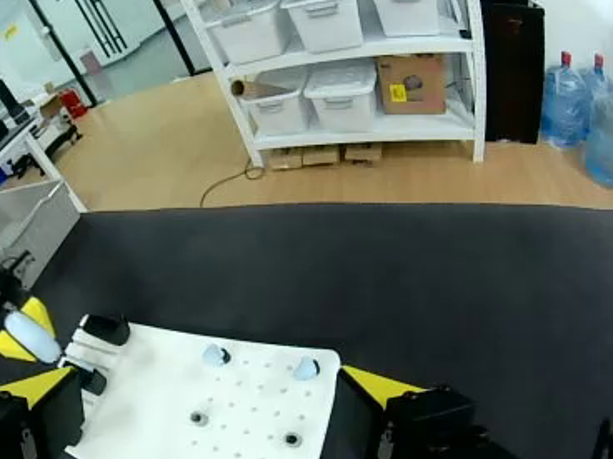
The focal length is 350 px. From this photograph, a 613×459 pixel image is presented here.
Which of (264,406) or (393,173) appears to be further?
(393,173)

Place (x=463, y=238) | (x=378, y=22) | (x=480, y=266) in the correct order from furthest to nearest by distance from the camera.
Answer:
(x=378, y=22) > (x=463, y=238) > (x=480, y=266)

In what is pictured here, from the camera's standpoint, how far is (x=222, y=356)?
0.277 metres

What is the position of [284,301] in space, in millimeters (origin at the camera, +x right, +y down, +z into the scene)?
(-20, 68, 329)

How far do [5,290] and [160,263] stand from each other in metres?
0.190

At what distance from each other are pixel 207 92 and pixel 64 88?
2.425 metres

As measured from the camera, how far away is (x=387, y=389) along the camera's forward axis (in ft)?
0.287

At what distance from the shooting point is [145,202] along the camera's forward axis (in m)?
1.927

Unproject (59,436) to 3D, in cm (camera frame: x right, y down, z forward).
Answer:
(-6.3, 5.7, 6.5)

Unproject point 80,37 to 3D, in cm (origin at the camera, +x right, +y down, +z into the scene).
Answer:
(-247.2, -237.4, 307.6)

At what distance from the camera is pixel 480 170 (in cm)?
150.3

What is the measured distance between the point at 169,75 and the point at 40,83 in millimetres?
2032

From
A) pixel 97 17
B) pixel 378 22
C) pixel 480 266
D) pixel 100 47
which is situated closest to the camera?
pixel 480 266

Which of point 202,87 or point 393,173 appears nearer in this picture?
point 393,173

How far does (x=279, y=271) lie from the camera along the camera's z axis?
357 millimetres

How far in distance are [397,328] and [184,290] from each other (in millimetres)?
226

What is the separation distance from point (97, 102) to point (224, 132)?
110.92 inches

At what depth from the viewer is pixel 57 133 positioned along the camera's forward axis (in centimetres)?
303.7

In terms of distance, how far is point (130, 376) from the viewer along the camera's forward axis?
0.934ft

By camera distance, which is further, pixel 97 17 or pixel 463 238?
pixel 97 17

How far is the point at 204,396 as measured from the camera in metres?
0.263

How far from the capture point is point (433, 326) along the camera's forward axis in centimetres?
28.0

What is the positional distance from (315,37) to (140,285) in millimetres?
1216
